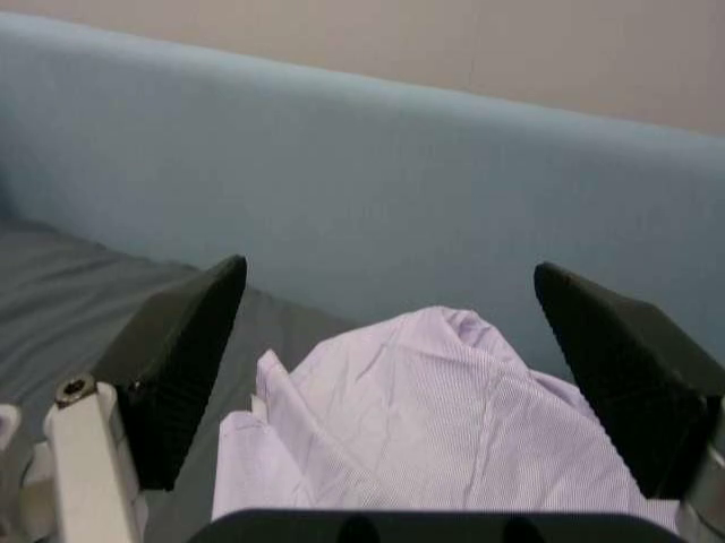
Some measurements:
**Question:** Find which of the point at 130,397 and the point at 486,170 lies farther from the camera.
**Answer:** the point at 486,170

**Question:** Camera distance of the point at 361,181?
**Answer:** 74.6 cm

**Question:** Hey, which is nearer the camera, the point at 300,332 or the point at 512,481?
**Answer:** the point at 512,481

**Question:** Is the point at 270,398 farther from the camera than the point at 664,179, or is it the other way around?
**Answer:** the point at 664,179

